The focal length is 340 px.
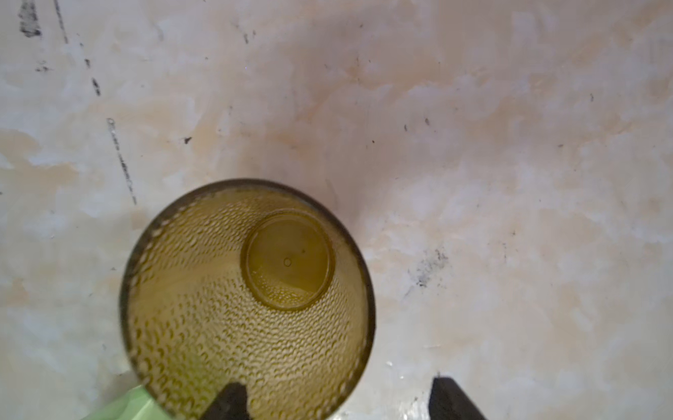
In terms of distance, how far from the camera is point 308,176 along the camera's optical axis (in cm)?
17.4

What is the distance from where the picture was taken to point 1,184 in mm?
176

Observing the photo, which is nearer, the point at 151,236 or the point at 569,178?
the point at 151,236

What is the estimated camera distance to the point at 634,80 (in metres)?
0.170

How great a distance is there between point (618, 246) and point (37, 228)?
0.300 m

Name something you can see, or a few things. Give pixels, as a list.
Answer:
- amber cup [246,307]

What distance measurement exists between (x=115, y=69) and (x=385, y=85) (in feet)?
0.446

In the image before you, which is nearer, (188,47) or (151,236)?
(151,236)

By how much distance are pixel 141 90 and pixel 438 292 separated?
0.587ft

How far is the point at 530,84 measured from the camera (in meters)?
0.171

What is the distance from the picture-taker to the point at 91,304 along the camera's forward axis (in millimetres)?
179

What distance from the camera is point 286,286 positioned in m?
0.174

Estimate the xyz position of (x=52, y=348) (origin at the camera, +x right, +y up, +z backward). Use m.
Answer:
(-0.150, -0.069, -0.180)

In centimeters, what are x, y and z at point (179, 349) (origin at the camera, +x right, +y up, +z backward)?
(-5.2, -4.3, -11.3)

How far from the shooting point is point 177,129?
17.4 centimetres

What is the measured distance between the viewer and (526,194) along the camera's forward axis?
0.569 feet

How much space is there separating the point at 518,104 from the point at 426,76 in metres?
0.048
